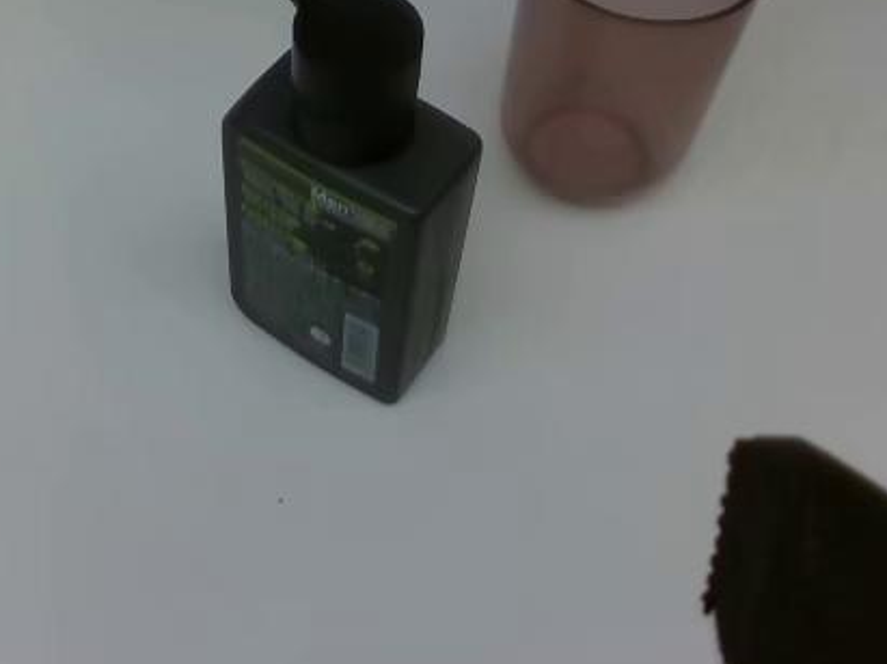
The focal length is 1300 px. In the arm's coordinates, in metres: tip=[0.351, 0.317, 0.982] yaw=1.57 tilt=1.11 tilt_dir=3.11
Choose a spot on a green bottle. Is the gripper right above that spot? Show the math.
Green bottle: at (350, 214)
Where the gripper would land: below the picture
Error right in the picture ≈ 0.031 m
Error up in the picture ≈ 0.148 m
Picture right, in the arm's axes = (cos(yaw), sin(yaw)) = (cos(1.57), sin(1.57)) = (0.001, 1.000)
Picture up, in the arm's axes = (-sin(yaw), cos(yaw)) = (-1.000, 0.001)
Move = error right × picture right + error up × picture up = 0.031 × (0.001, 1.000) + 0.148 × (-1.000, 0.001) = (-0.148, 0.031) m
Goal = tip + move = (0.351, 0.317) + (-0.148, 0.031) = (0.203, 0.348) m
Length of the move = √((-0.148)² + 0.031²) = 0.151 m
Lined up (within 0.02 m)? 0.151 ≥ 0.02, so no
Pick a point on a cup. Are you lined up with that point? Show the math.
Cup: at (631, 33)
Where the gripper would land: below the picture
Error right in the picture ≈ 0.110 m
Error up in the picture ≈ 0.205 m
Picture right, in the arm's axes = (cos(yaw), sin(yaw)) = (cos(1.57), sin(1.57)) = (0.001, 1.000)
Picture up, in the arm's axes = (-sin(yaw), cos(yaw)) = (-1.000, 0.001)
Move = error right × picture right + error up × picture up = 0.110 × (0.001, 1.000) + 0.205 × (-1.000, 0.001) = (-0.205, 0.110) m
Goal = tip + move = (0.351, 0.317) + (-0.205, 0.110) = (0.146, 0.427) m
Length of the move = √((-0.205)² + 0.110²) = 0.233 m
Lined up (within 0.02 m)? 0.233 ≥ 0.02, so no
